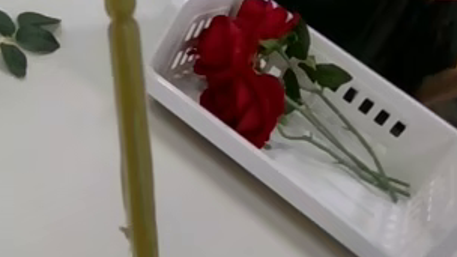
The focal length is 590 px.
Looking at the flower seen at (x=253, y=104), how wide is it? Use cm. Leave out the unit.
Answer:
6.7
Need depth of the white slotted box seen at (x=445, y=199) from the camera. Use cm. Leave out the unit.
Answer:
62.2
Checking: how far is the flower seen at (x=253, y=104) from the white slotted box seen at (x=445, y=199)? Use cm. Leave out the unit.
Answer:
23.0
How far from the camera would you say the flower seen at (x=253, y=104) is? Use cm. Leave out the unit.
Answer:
61.1
